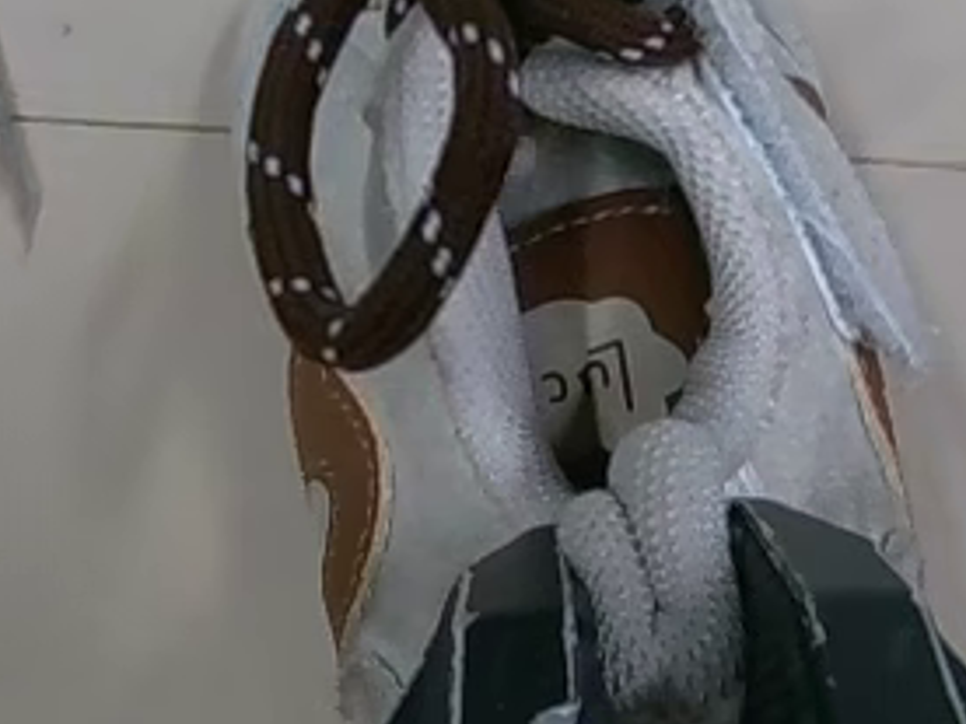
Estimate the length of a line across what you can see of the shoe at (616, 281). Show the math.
True size ≈ 5.6 cm
Edges: (285, 326), (886, 246)
Apparent size = sqrt((886 - 285)^2 + (326 - 246)^2) = 606 px
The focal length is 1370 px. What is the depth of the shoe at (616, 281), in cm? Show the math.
Depth = focal length * true size / apparent size = 1370 * 5.6 / 606 = 12.7 cm
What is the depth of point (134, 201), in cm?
19.3
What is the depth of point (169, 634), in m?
0.151
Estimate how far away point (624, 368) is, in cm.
11.4
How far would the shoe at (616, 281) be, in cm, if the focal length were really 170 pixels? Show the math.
Depth = focal length * true size / apparent size = 170 * 5.6 / 606 = 1.6 cm
